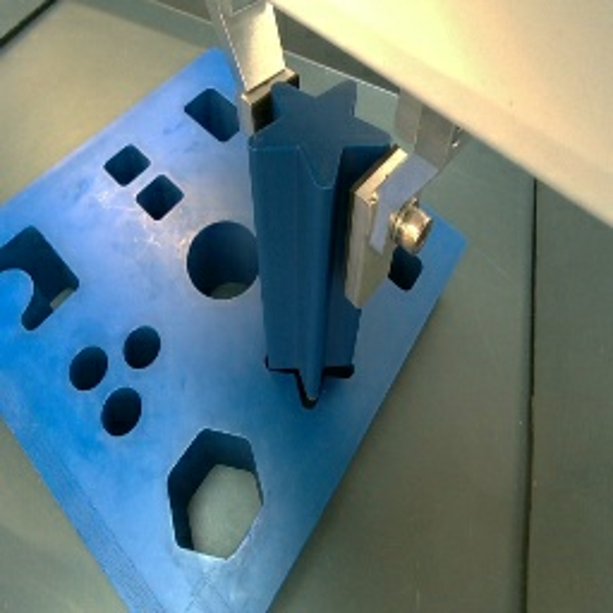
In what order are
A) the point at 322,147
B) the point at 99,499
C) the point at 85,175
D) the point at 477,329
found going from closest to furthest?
the point at 322,147, the point at 99,499, the point at 85,175, the point at 477,329

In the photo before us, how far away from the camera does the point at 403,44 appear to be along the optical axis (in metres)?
0.08

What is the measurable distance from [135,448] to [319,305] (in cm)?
10.4

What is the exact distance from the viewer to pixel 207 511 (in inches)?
8.21

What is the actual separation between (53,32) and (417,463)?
45.3 centimetres

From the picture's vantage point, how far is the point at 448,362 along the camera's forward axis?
0.26 metres

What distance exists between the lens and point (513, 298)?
28.3cm

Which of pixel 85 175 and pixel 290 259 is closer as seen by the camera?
pixel 290 259

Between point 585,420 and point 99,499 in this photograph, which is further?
point 585,420

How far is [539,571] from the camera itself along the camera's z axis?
19.9 centimetres

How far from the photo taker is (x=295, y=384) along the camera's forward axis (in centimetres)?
19.1

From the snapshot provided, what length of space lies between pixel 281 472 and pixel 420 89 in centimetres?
13.7

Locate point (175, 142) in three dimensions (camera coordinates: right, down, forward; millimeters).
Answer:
(-84, -84, 254)

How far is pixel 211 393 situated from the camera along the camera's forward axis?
185 millimetres

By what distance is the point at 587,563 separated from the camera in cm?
18.8

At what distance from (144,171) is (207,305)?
9.0 cm

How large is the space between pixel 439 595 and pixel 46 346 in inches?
9.04

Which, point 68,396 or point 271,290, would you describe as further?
point 68,396

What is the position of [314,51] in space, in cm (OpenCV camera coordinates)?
(1.6, -19.5, 37.9)

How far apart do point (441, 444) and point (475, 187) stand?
0.18 metres

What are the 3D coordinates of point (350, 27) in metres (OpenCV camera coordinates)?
(0.011, -0.047, 0.082)

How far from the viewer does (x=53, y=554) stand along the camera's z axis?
196 mm

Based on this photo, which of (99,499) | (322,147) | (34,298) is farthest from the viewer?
(34,298)
